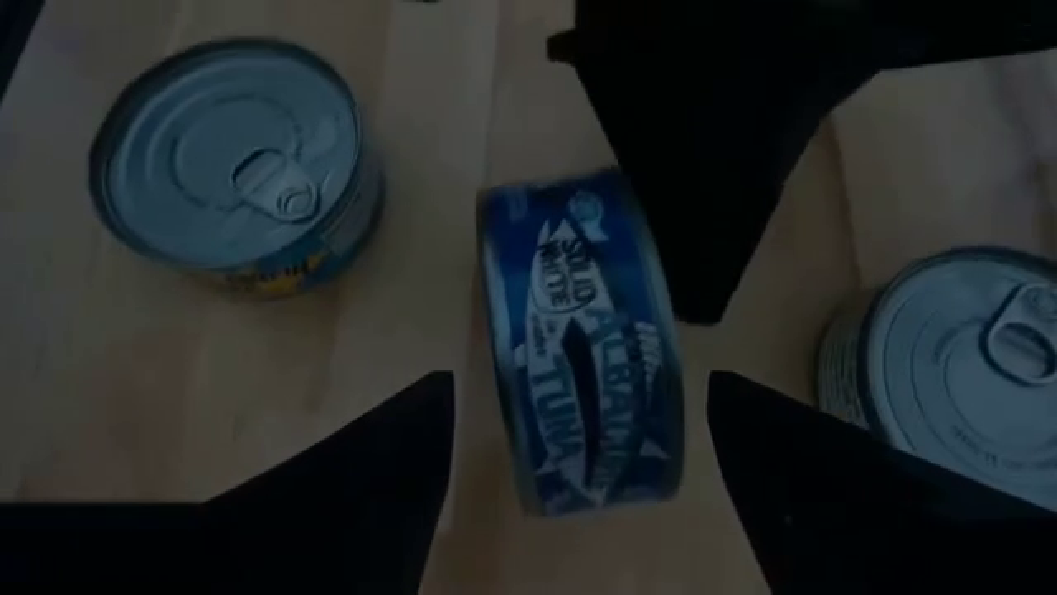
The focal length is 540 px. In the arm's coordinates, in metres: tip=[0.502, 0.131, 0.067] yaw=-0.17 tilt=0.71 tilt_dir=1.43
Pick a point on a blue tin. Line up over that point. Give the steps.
Blue tin: pixel (588, 372)
Going straight down, the gripper lands at: (579, 391)
Offset right in the image ≈ 0.002 m
Offset up in the image ≈ 0.002 m
Image right, in the arm's axes = (cos(yaw), sin(yaw)) = (cos(-0.17), sin(-0.17)) = (0.986, -0.169)
Image up, in the arm's axes = (-sin(yaw), cos(yaw)) = (0.169, 0.986)
Move = offset right · image right + offset up · image up = 0.002 · (0.986, -0.169) + 0.002 · (0.169, 0.986) = (0.002, 0.002) m
Goal = tip + move = (0.502, 0.131) + (0.002, 0.002) = (0.504, 0.133) m
Distance to move = √(0.002² + 0.002²) = 0.003 m
Already lined up (within 0.02 m)? 0.003 < 0.02, so yes
